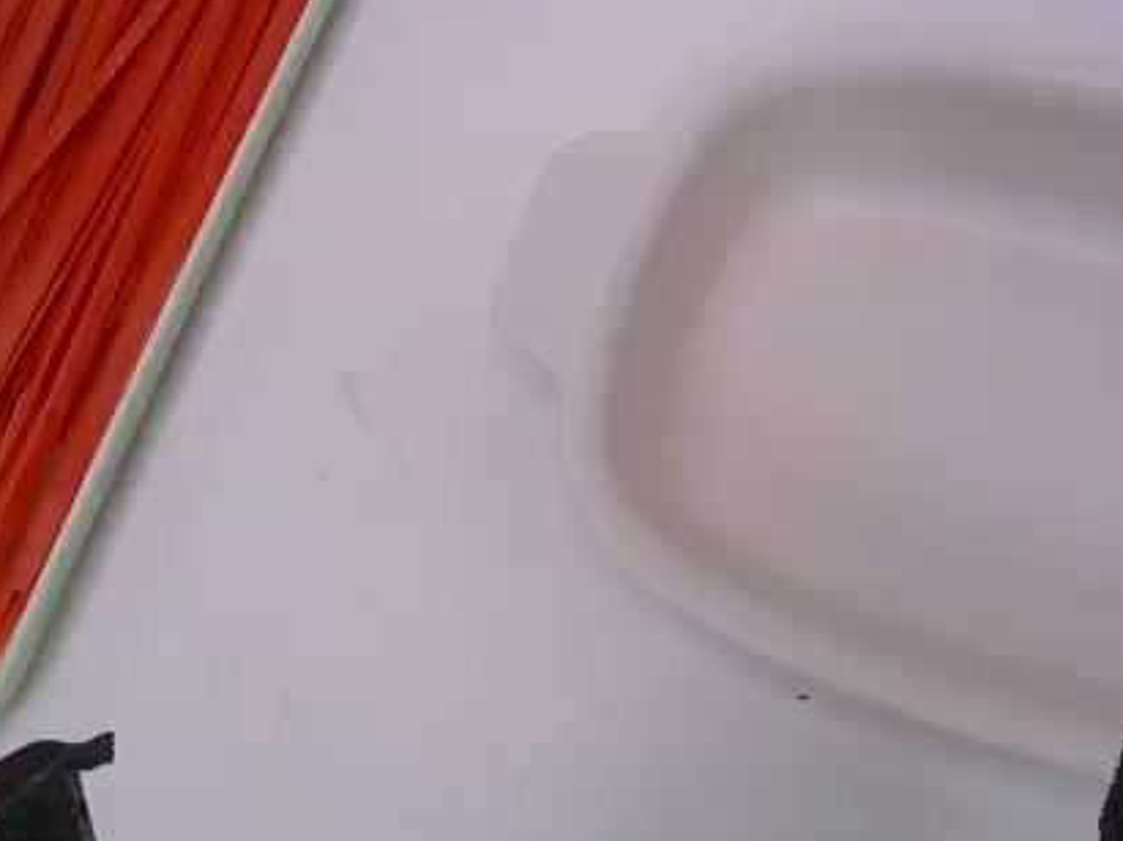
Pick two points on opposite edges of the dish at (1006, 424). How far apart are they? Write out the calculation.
Physical size ≈ 14.4 cm
Opposite edges: (929, 723), (1070, 88)
Apparent size = √((1070 − 929)² + (723 − 88)²) = 650 px
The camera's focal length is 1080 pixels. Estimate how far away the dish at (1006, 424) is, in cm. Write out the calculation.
Depth = focal length × physical size / apparent size = 1080 × 14.4 / 650 = 23.9 cm
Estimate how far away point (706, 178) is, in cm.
25.6
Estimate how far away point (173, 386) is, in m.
0.301
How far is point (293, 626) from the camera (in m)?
0.276
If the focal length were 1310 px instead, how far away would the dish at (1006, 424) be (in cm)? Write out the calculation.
Depth = focal length × physical size / apparent size = 1310 × 14.4 / 650 = 29.0 cm
